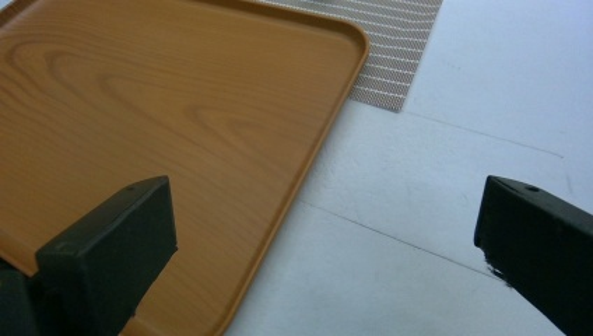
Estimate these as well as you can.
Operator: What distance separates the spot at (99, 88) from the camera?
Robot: about 25.8 centimeters
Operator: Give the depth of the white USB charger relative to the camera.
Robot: white USB charger not visible
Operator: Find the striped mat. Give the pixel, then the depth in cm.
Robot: (390, 42), 25.4 centimeters
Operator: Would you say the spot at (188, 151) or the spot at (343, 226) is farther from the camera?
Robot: the spot at (188, 151)
